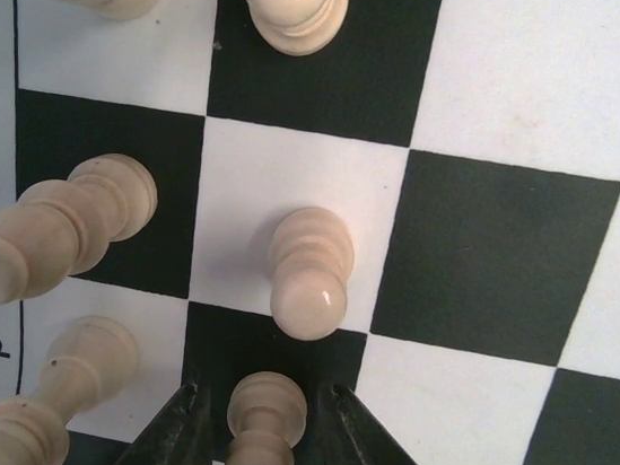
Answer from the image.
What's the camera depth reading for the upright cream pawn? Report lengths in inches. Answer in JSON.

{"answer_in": 3.4}

